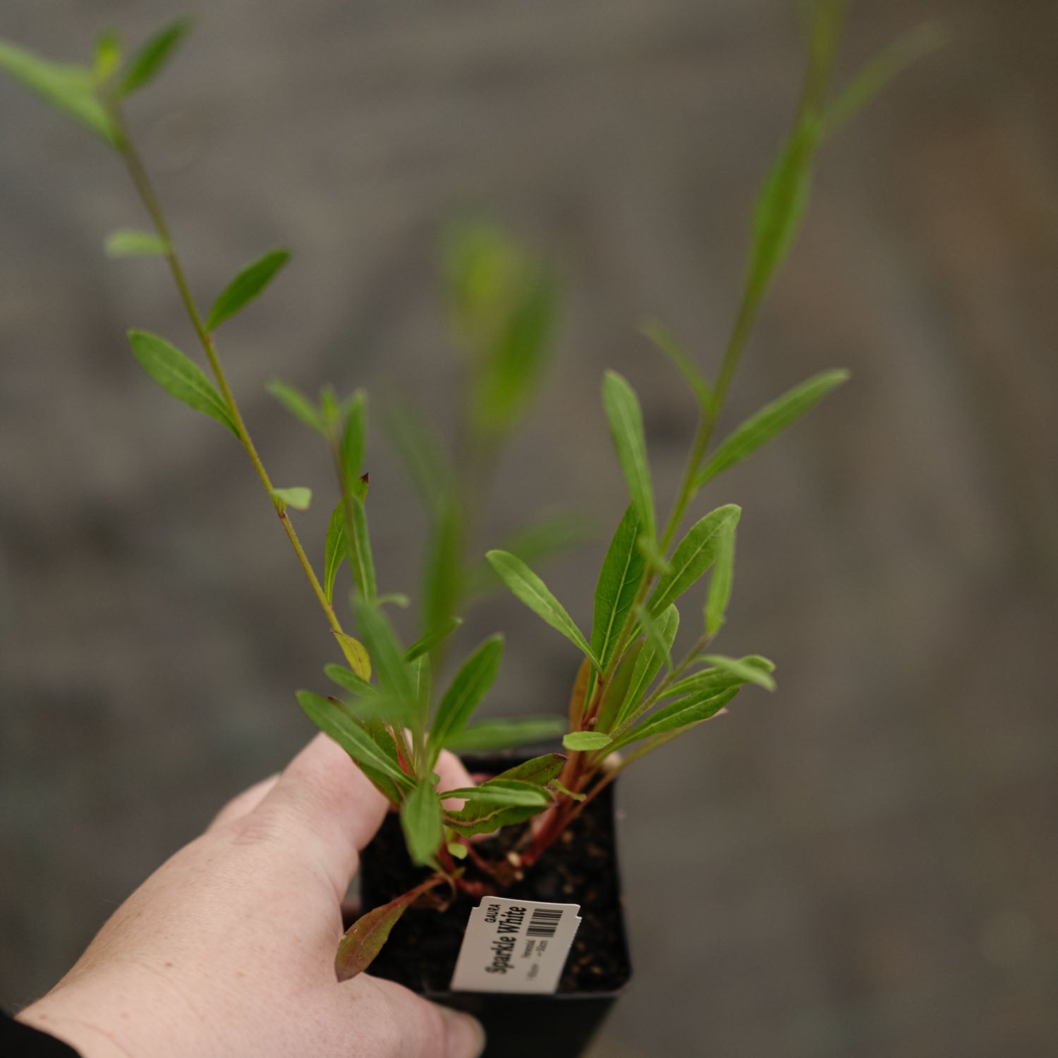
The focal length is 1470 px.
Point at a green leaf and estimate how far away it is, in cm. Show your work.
Location: (782, 204)
Endpoints: (755, 298), (807, 118)
Span in the image = sqrt((807 - 755)^2 + (298 - 118)^2) = 187 px
True span ≈ 3.4 cm
Distance from the camera = focal length * true span / span in the image = 1470 * 3.4 / 187 = 26.7 cm
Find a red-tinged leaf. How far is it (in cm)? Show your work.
Location: (374, 932)
Endpoints: (334, 973), (435, 875)
Span in the image = sqrt((435 - 334)^2 + (973 - 875)^2) = 141 px
True span ≈ 3.6 cm
Distance from the camera = focal length * true span / span in the image = 1470 * 3.6 / 141 = 37.5 cm
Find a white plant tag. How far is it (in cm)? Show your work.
Location: (515, 946)
Endpoints: (452, 977), (580, 920)
Span in the image = sqrt((580 - 452)^2 + (977 - 920)^2) = 140 px
True span ≈ 3.8 cm
Distance from the camera = focal length * true span / span in the image = 1470 * 3.8 / 140 = 39.9 cm
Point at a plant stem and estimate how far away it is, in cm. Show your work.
Location: (209, 342)
Endpoints: (107, 105), (336, 630)
Span in the image = sqrt((336 - 107)^2 + (630 - 105)^2) = 573 px
True span ≈ 11.5 cm
Distance from the camera = focal length * true span / span in the image = 1470 * 11.5 / 573 = 29.5 cm
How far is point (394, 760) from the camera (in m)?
0.37
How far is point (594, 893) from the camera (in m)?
0.46
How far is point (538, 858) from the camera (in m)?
0.46
